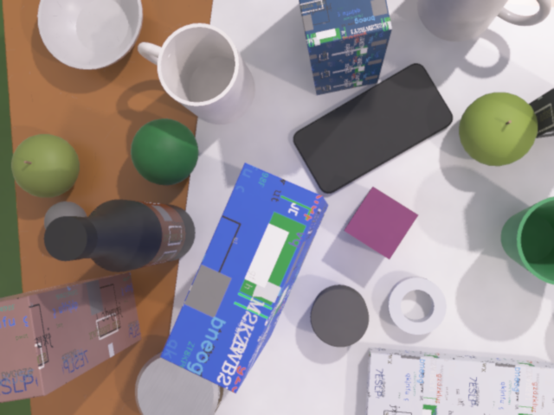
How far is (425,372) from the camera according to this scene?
1.837 feet

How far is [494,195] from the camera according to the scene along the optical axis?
0.58 m

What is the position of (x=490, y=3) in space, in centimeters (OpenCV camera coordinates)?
(17.8, -17.0, 48.8)

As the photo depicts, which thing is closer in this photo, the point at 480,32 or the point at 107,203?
the point at 107,203

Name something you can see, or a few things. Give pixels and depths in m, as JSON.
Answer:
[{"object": "phone", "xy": [372, 128], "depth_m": 0.589}, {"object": "cylinder", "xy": [339, 316], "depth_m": 0.561}, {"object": "ball", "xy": [164, 151], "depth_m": 0.553}]

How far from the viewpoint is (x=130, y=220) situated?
0.46m

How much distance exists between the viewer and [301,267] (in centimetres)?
60.2

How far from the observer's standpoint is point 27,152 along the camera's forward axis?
57.7 cm

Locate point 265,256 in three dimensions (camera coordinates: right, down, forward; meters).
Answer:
(-0.008, 0.033, 0.397)

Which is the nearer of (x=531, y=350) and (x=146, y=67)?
(x=531, y=350)

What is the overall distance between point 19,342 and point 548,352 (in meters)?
0.48

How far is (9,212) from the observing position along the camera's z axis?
1.52m

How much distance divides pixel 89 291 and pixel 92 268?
11.5cm

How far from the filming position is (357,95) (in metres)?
0.60

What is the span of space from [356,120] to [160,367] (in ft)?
1.03

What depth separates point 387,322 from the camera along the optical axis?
591 millimetres

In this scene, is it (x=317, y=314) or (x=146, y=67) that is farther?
(x=146, y=67)

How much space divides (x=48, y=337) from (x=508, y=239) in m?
0.40
